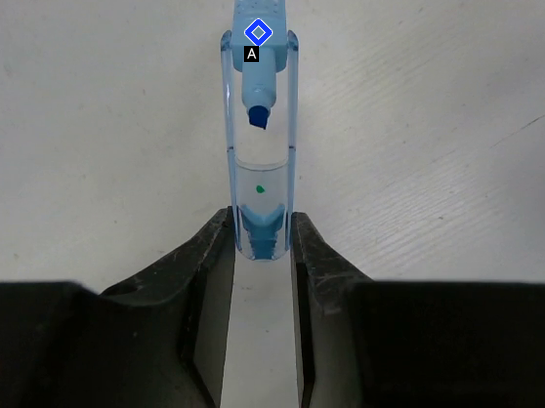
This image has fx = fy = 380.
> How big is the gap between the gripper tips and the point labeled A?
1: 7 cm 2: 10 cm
1
